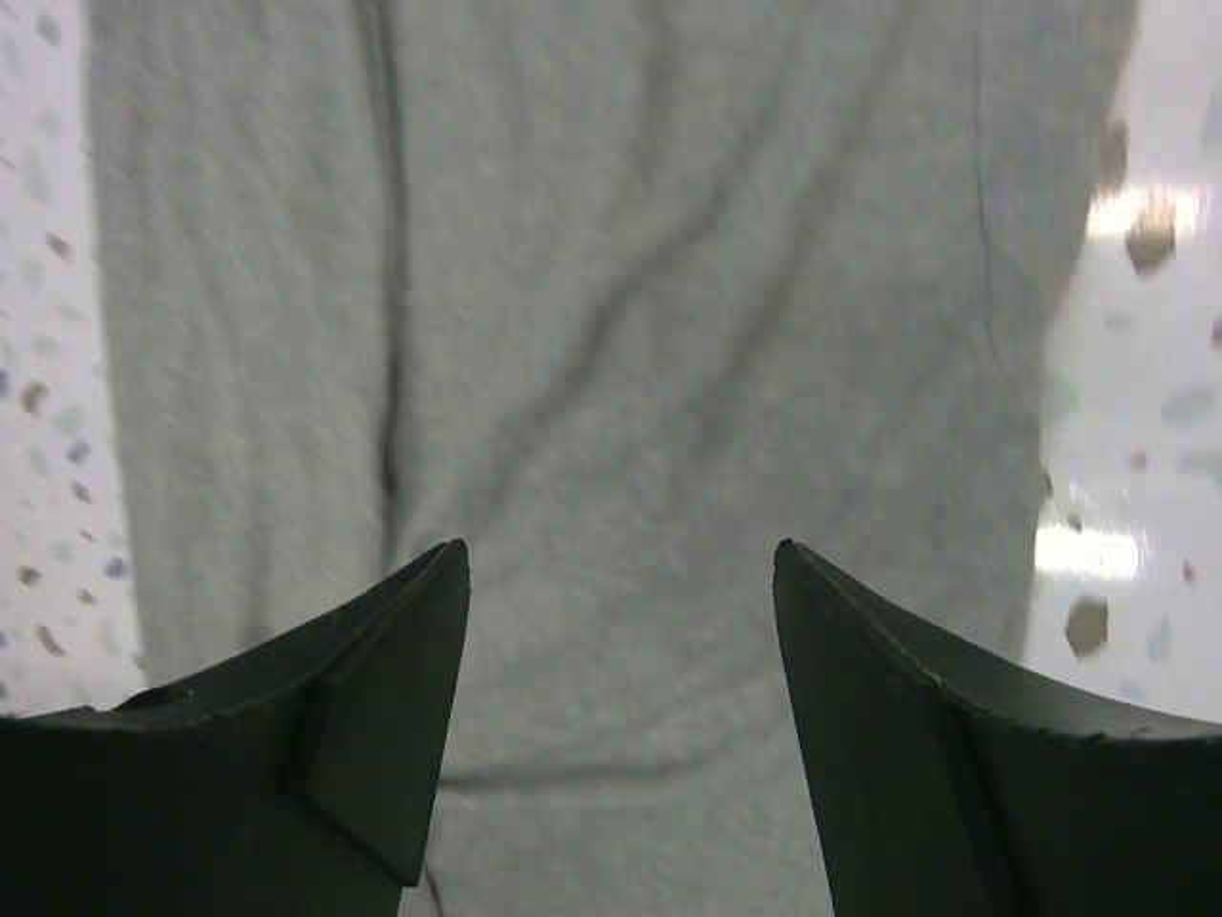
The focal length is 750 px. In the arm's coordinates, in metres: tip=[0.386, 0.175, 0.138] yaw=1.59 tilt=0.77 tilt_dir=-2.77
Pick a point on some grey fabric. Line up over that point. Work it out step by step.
Grey fabric: pixel (621, 295)
Going straight down, the gripper lands at: (728, 472)
Gap right in the picture ≈ -0.036 m
Gap up in the picture ≈ 0.060 m
Picture right, in the arm's axes = (cos(yaw), sin(yaw)) = (cos(1.59), sin(1.59)) = (-0.019, 1.000)
Picture up, in the arm's axes = (-sin(yaw), cos(yaw)) = (-1.000, -0.019)
Move = gap right * picture right + gap up * picture up = -0.036 * (-0.019, 1.000) + 0.060 * (-1.000, -0.019) = (-0.059, -0.037) m
New position = tip + move = (0.386, 0.175) + (-0.059, -0.037) = (0.327, 0.138) m
Length of the move = sqrt((-0.059)^2 + (-0.037)^2) = 0.070 m
Lined up before the move (within 0.02 m)? 0.070 >= 0.02, so no
